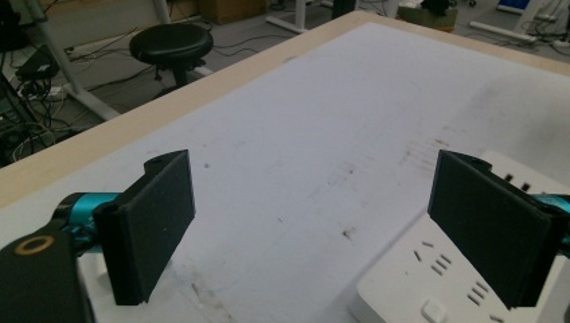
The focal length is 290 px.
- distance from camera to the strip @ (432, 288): 188 millimetres
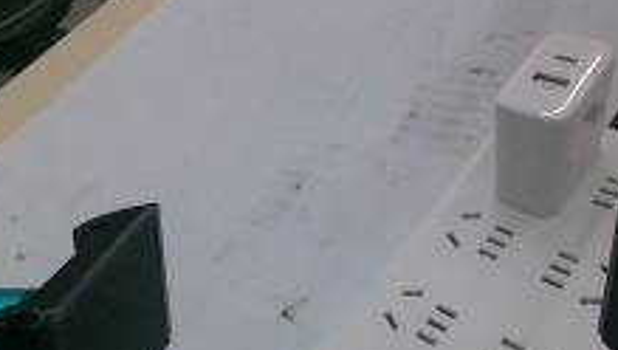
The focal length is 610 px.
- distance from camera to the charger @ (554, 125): 207 millimetres
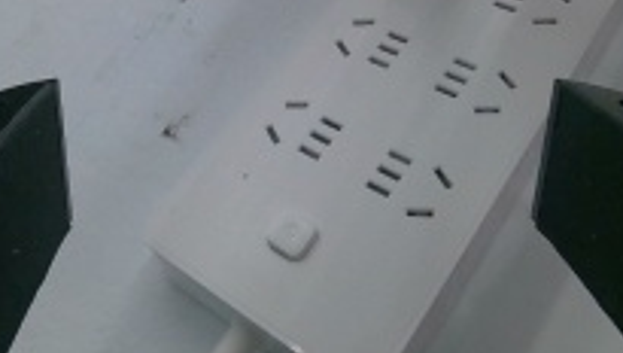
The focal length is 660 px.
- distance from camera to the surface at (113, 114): 269 millimetres
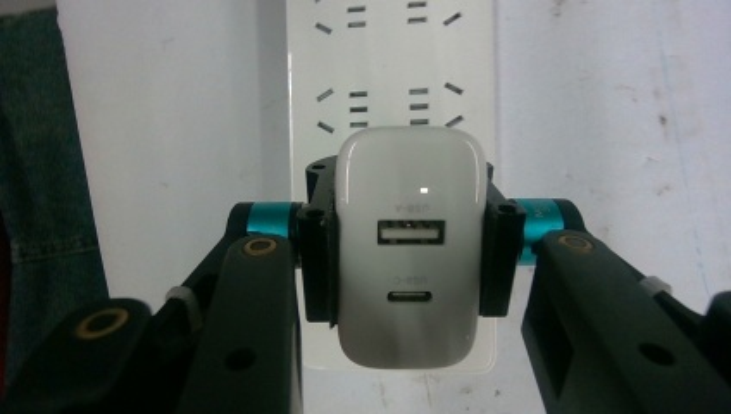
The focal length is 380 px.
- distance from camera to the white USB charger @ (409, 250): 71 millimetres
